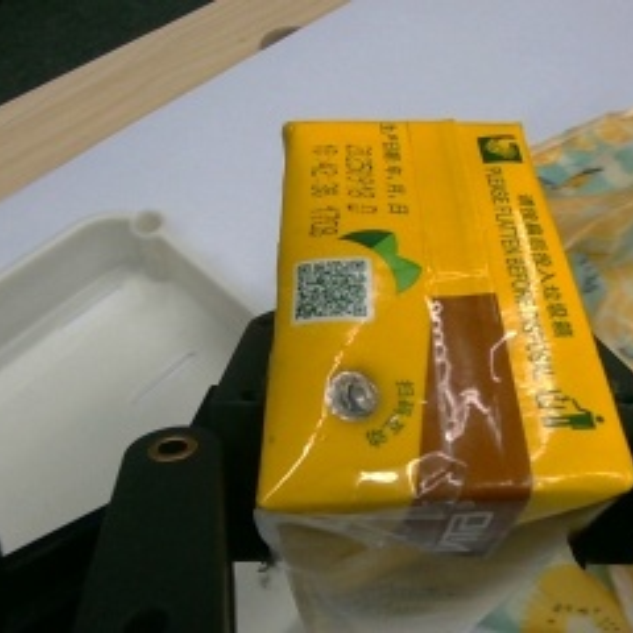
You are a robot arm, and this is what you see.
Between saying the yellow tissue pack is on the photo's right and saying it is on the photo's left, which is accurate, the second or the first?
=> the first
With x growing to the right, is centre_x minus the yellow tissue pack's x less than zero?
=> yes
